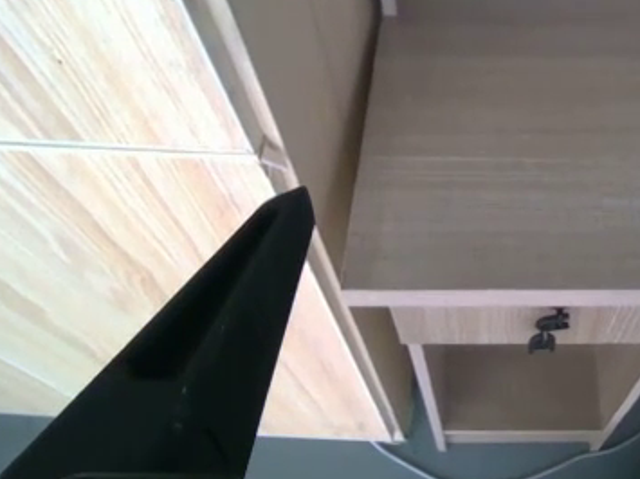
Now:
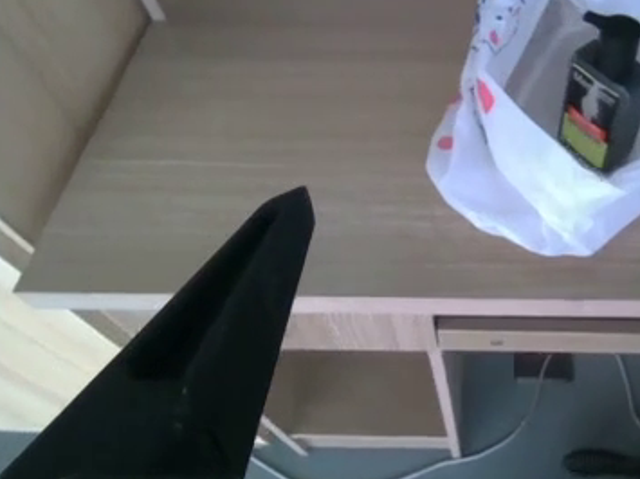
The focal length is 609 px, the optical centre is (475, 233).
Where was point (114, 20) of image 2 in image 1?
[364, 16]
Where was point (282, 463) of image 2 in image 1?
[422, 459]
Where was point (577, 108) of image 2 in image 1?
out of view
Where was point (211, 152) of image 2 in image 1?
[491, 147]
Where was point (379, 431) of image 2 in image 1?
[528, 426]
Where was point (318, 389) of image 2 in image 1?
[462, 386]
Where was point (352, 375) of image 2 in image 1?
[493, 371]
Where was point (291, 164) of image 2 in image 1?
[574, 159]
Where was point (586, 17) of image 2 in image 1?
out of view
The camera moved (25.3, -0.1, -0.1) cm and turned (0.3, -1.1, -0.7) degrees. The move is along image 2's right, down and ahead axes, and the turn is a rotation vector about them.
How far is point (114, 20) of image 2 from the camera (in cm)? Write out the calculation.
Match in image 1: (364, 16)
Lens distortion: small
Corrected for the turn = (364, 16) rotated by (-0.3, 1.1, 0.7) degrees = (379, 19)
Parallax in x = 379 - 114 = 265 px
Pixels from centre = 379 - 475 = -96 px
Depth = (focal length * move right - pixels from centre * move ahead) / parallax = (609 * 25.3 - (-96) * (-0.1)) / 265 = (15407.7 - 9.6) / 265 = 15398.1 / 265 = 58.1 cm
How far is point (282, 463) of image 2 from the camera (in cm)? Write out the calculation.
Match in image 1: (422, 459)
Lens distortion: small
Corrected for the turn = (422, 459) rotated by (-0.3, 1.1, 0.7) degrees = (431, 462)
Parallax in x = 431 - 282 = 149 px
Pixels from centre = 431 - 475 = -44 px
Depth = (focal length * move right - pixels from centre * move ahead) / parallax = (609 * 25.3 - (-44) * (-0.1)) / 149 = (15407.7 - 4.4) / 149 = 15403.3 / 149 = 103.4 cm
